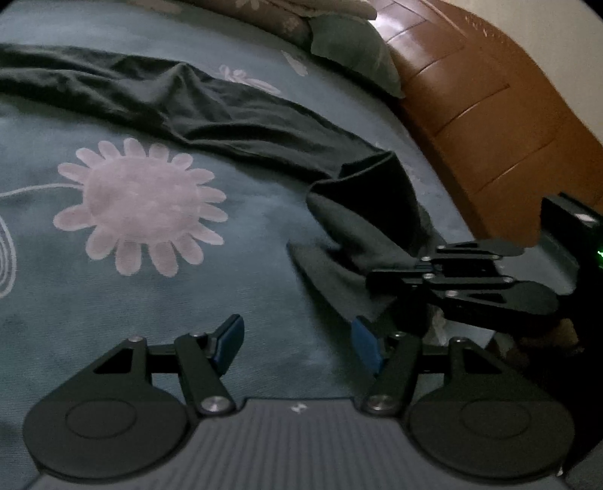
- If you measured from the camera, would the dark garment at x=211, y=113 or the point at x=534, y=241 be closer? Format: JSON
- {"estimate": "dark garment at x=211, y=113"}
- Is the bedspread at x=113, y=283 nearer than 6 centimeters to the camera or not? Format: JSON
- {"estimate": false}
- Which is nearer to the camera, would you say: the point at x=346, y=292 or the point at x=266, y=32? Format: JSON
- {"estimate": "point at x=346, y=292"}
- Based on this photo, what's the distance between the bedspread at x=113, y=283 and the dark garment at x=211, y=113 (centimetres)? Format: JSON
- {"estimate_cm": 23.3}
- I'm trying to tell which is farther from the camera, the point at x=91, y=88 or the point at x=372, y=34. Format: JSON
- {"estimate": "point at x=372, y=34"}
- Can you tell me which is farther away, the point at x=213, y=394 or the point at x=271, y=250? Format: JSON
- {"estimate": "point at x=271, y=250"}
